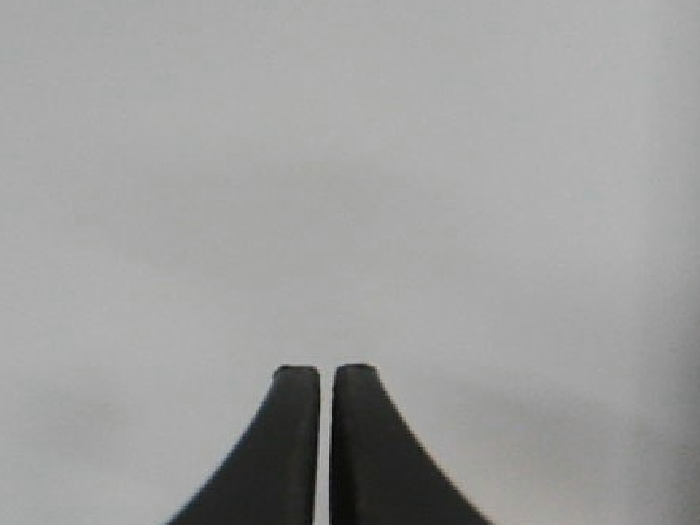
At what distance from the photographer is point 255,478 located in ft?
0.286

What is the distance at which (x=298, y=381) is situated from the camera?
11.0 cm

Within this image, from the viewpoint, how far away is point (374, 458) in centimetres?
9.1

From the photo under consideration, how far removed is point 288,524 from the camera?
7.8 cm

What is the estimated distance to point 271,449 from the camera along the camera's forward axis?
94 mm

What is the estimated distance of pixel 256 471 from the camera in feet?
0.290

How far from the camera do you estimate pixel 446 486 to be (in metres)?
0.085
